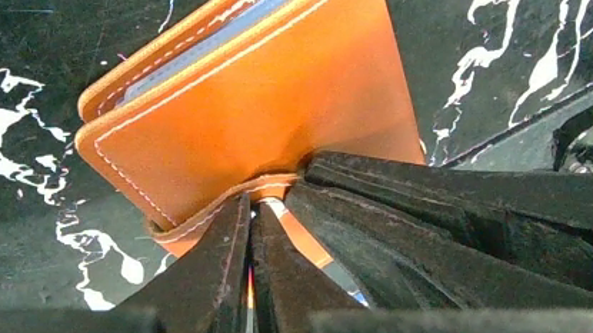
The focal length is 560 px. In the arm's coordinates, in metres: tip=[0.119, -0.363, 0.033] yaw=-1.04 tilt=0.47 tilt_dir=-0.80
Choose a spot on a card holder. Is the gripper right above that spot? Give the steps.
Card holder: at (266, 102)
Where the gripper would land: (221, 161)
Error right in the image ≈ 0.005 m
Error up in the image ≈ 0.033 m
Image right, in the arm's axes = (cos(yaw), sin(yaw)) = (cos(-1.04), sin(-1.04)) = (0.506, -0.862)
Image up, in the arm's axes = (-sin(yaw), cos(yaw)) = (0.862, 0.506)
Move = error right × image right + error up × image up = 0.005 × (0.506, -0.862) + 0.033 × (0.862, 0.506) = (0.031, 0.012) m
Target = tip + move = (0.119, -0.363) + (0.031, 0.012) = (0.150, -0.351) m
Distance to move = √(0.031² + 0.012²) = 0.033 m
Lined up (within 0.02 m)? 0.033 ≥ 0.02, so no
